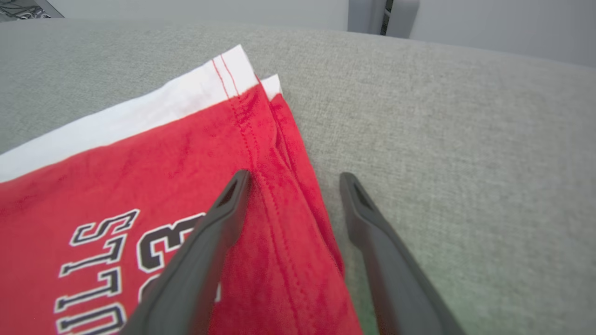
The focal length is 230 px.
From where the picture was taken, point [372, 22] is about 15.5 inches away.
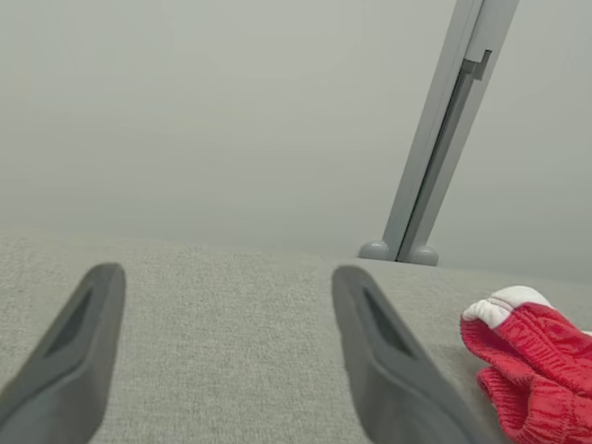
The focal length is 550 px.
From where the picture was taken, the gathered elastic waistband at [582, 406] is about 9.9 inches away.
